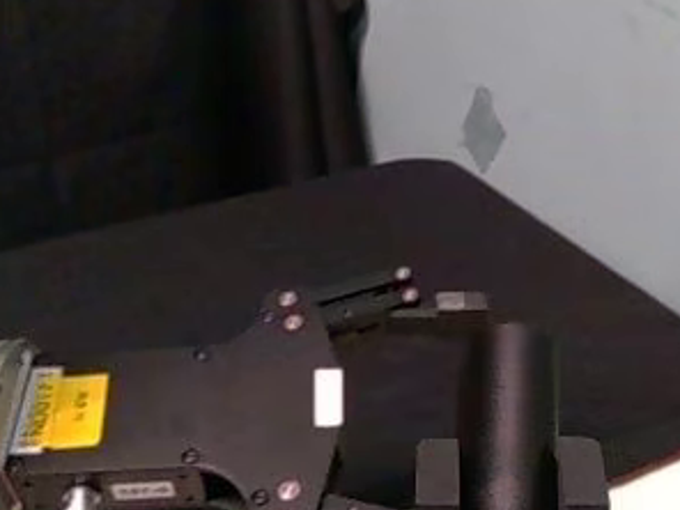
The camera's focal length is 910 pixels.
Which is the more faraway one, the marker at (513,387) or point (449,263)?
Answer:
Point (449,263)
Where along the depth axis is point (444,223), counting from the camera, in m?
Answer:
0.681 meters
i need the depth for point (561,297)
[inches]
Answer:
22.3 inches
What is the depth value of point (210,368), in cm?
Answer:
29.5 centimeters
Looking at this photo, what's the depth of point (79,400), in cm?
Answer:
29.1 centimeters
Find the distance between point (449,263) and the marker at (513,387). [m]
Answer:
0.463 meters
